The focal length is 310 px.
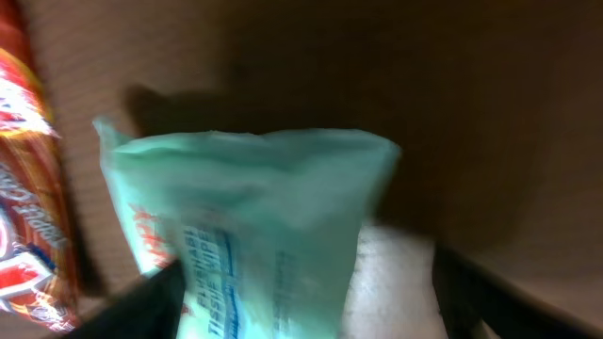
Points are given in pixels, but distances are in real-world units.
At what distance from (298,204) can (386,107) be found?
0.035m

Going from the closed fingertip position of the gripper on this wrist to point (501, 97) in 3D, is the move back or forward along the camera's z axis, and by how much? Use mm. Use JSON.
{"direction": "back", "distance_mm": 20}

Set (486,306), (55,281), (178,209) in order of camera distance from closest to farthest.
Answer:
1. (486,306)
2. (178,209)
3. (55,281)

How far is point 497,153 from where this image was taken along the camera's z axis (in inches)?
3.12

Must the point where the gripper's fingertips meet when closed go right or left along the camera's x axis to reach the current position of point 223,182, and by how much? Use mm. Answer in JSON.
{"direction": "left", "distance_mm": 20}

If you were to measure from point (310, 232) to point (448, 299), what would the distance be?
4.1cm

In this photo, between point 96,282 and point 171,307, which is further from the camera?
point 96,282

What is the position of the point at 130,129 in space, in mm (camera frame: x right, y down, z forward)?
(-54, -12, 97)

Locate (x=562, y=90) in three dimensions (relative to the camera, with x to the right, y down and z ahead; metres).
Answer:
(0.063, -0.018, 0.072)

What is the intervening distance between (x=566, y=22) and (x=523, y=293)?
74 mm

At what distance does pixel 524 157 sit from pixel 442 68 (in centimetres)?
3.2

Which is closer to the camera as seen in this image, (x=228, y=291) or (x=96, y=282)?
(x=228, y=291)

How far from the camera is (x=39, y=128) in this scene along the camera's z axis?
0.100m

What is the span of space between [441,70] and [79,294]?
16.2 centimetres

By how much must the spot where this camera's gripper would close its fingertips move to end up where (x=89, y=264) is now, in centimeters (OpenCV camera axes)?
(-8.5, 0.4, 2.8)

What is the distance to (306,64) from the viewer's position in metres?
0.081

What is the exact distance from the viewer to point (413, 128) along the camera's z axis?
81 mm

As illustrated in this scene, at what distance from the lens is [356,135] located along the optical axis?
3.28 inches

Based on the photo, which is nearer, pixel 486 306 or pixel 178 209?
pixel 486 306

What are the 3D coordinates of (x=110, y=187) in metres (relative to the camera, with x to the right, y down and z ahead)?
(-0.066, 0.007, 0.107)

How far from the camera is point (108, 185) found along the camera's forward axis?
0.107 m

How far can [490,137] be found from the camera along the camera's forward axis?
0.257ft

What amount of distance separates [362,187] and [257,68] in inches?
1.71

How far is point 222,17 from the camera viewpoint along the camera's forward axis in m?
0.081

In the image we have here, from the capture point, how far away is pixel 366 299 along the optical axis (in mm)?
103

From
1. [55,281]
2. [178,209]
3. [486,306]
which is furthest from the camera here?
[55,281]

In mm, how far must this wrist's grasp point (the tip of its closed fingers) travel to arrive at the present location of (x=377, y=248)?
27
